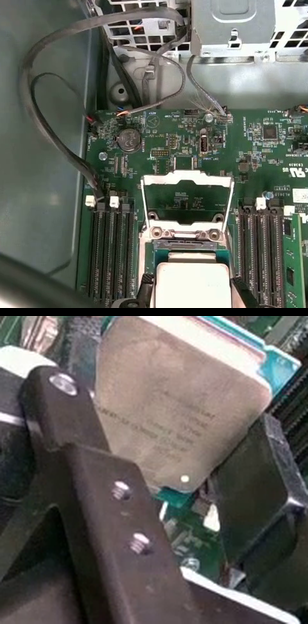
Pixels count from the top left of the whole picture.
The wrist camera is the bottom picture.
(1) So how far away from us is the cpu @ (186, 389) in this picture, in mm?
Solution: 144
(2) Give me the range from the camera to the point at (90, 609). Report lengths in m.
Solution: 0.070
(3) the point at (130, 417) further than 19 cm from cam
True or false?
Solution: false
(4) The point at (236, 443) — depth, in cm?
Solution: 15.4
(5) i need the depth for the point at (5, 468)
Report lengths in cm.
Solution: 10.5
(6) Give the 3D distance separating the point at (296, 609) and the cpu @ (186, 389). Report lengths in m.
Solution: 0.060
